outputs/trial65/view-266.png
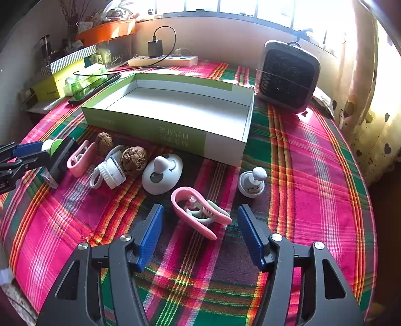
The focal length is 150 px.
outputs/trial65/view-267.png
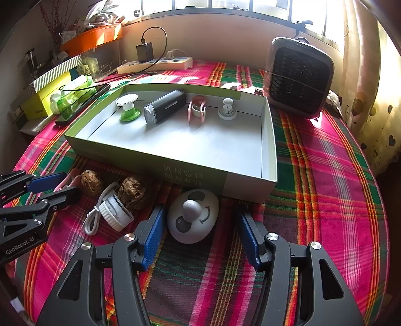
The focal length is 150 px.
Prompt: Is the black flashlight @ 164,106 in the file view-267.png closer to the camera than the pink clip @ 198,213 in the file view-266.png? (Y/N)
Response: N.

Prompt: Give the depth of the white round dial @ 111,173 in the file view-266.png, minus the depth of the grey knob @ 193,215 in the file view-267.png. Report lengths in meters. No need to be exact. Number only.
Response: 0.02

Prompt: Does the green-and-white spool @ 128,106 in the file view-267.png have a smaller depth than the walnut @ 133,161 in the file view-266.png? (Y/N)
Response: N.

